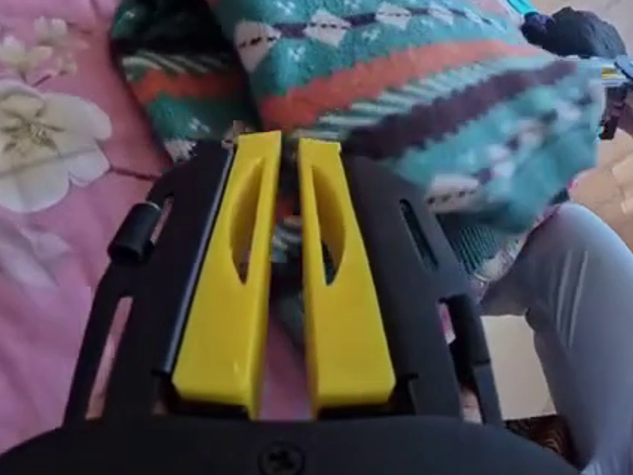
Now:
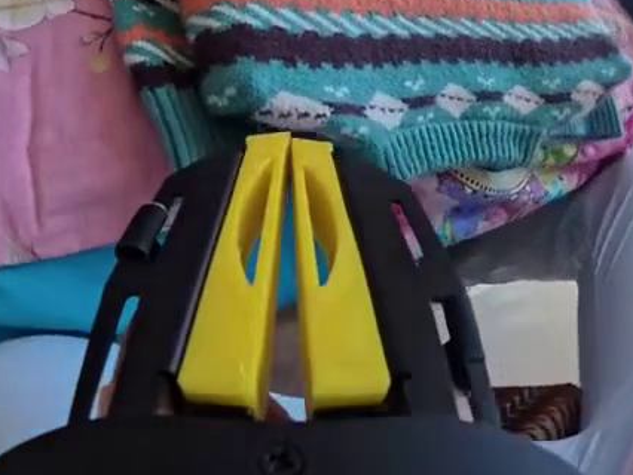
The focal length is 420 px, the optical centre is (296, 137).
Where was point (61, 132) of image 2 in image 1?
hidden
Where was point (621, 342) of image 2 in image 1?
[592, 372]
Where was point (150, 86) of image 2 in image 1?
hidden
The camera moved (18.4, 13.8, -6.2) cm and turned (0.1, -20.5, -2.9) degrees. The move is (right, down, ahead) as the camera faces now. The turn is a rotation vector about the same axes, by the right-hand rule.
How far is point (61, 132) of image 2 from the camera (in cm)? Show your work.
In image 1: hidden, so can't triangulate
Depth by eye ≈ 30.1 cm
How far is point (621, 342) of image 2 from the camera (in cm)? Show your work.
In image 1: (592, 372)
Lens distortion: too large to triangulate
Depth by eye ≈ 34.4 cm
